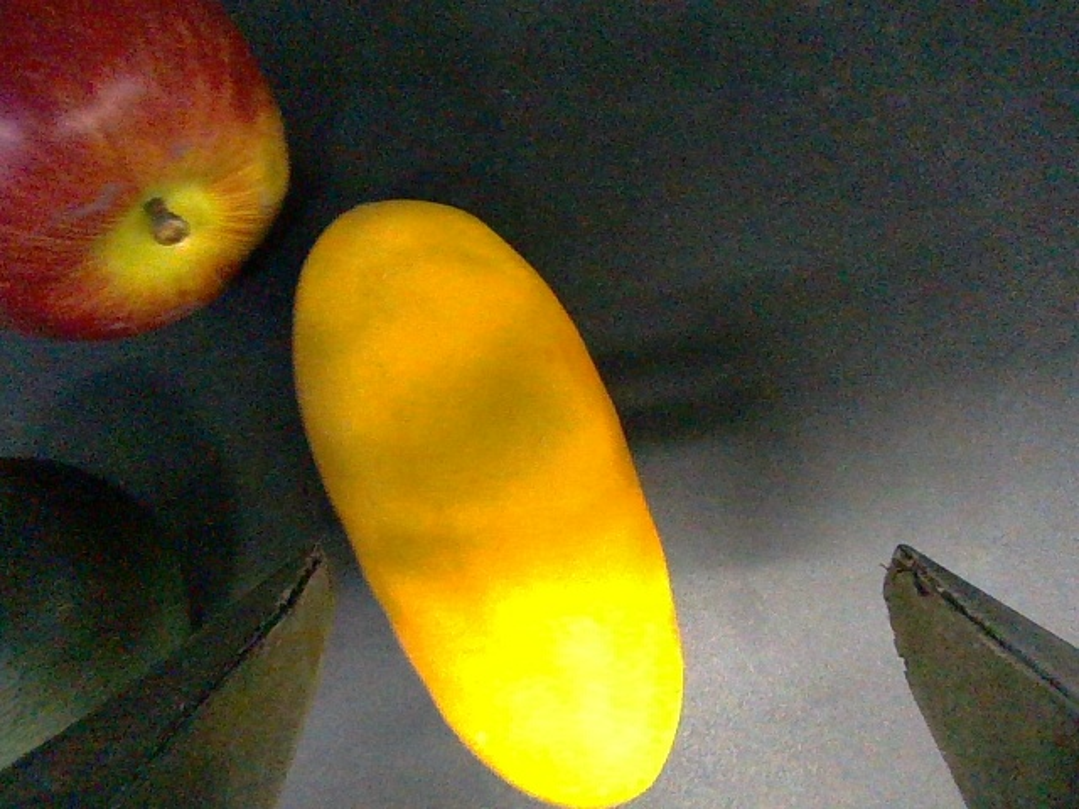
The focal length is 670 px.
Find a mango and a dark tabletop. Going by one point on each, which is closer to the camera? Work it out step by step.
Mango: pixel (481, 489), depth ~ 10.8 cm
Dark tabletop: pixel (877, 253), depth ~ 15.2 cm
Comparison: 10.8 < 15.2
Closer: mango
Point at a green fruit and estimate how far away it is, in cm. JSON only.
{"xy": [68, 590], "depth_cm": 11.7}
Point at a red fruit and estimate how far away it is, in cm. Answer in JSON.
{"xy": [118, 152], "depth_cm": 10.2}
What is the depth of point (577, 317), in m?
0.155
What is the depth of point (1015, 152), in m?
0.151
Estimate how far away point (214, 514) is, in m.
0.157
